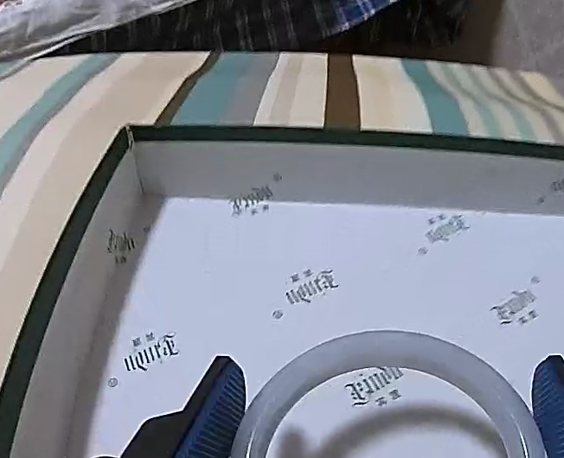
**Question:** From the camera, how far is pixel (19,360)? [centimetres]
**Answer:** Pixel (19,360) appears at a camera distance of 13.1 centimetres.

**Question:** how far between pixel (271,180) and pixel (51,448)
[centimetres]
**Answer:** The distance of pixel (271,180) from pixel (51,448) is about 12.5 centimetres.

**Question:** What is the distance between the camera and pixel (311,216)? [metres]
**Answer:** Along the camera's viewing axis, pixel (311,216) is 0.207 metres out.

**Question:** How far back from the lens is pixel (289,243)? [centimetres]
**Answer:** The distance from the camera to pixel (289,243) is 19.8 centimetres.

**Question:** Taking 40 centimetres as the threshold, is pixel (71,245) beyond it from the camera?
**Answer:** No

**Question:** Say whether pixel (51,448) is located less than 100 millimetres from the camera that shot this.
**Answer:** No

